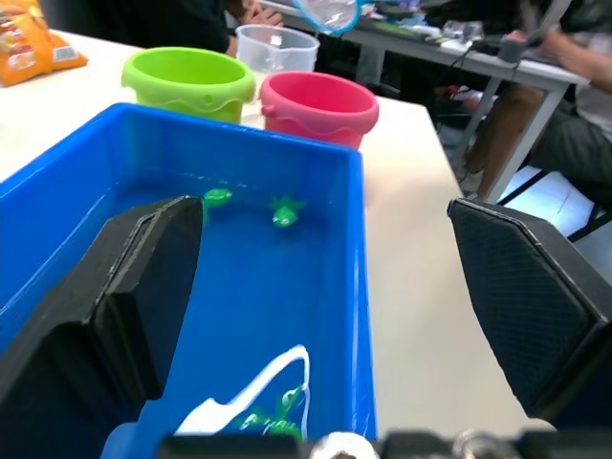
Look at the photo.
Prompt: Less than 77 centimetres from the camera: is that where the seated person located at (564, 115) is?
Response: no

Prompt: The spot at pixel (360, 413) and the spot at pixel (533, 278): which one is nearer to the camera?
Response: the spot at pixel (533, 278)

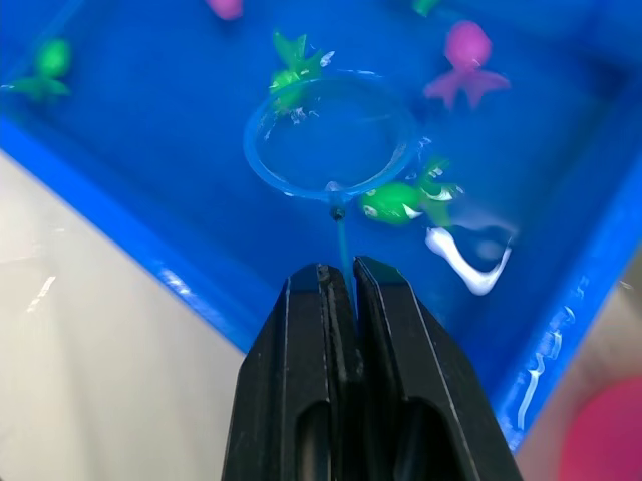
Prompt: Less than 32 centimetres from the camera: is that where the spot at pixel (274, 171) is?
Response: yes

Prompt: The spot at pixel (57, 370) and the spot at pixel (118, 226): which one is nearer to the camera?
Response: the spot at pixel (118, 226)

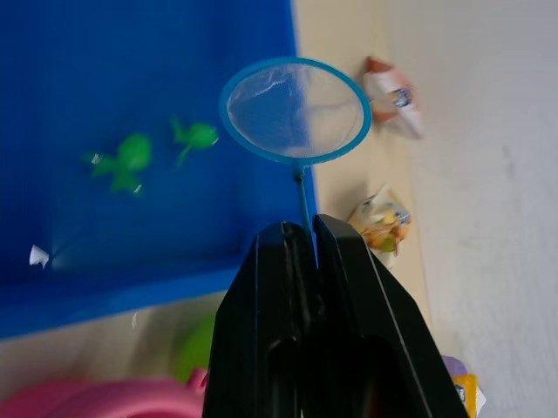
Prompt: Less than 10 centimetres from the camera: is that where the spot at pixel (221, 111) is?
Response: no

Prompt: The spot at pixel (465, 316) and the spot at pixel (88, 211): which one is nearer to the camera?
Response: the spot at pixel (88, 211)

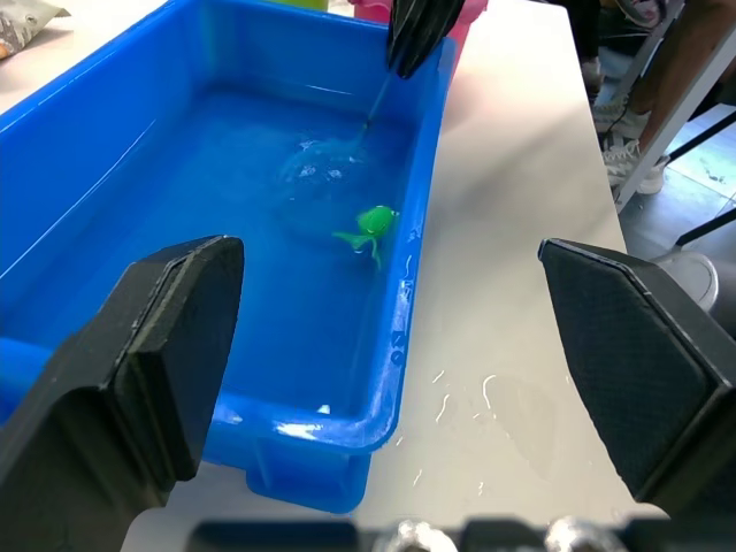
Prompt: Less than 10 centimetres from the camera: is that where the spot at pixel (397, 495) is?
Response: no

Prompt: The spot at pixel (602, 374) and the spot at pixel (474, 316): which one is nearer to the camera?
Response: the spot at pixel (602, 374)

